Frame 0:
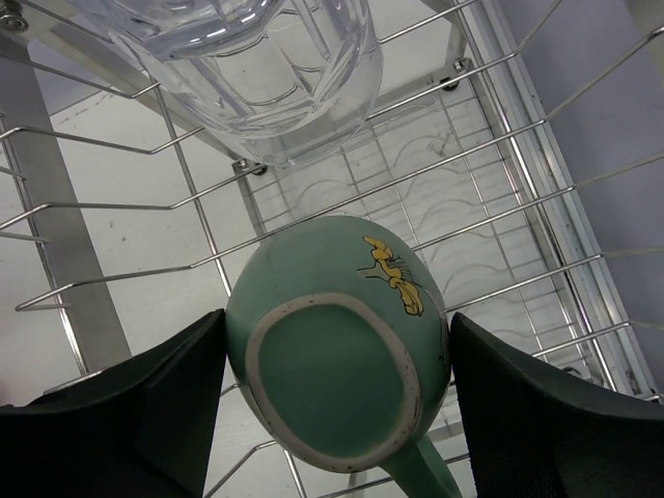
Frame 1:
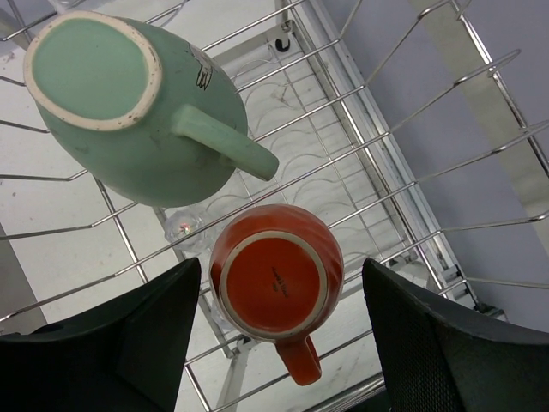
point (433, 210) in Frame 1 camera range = 21 inches
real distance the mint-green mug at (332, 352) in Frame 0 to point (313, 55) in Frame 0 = 3 inches
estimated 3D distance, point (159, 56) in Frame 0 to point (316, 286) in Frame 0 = 3 inches
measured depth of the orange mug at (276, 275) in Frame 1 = 5 inches
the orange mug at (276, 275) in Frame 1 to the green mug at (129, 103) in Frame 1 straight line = 3 inches
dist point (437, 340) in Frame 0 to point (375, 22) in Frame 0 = 20 inches
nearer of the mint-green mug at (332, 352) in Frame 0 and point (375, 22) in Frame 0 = the mint-green mug at (332, 352) in Frame 0
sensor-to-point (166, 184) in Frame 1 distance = 6 inches
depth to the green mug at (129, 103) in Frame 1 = 5 inches
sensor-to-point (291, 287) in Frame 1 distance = 5 inches
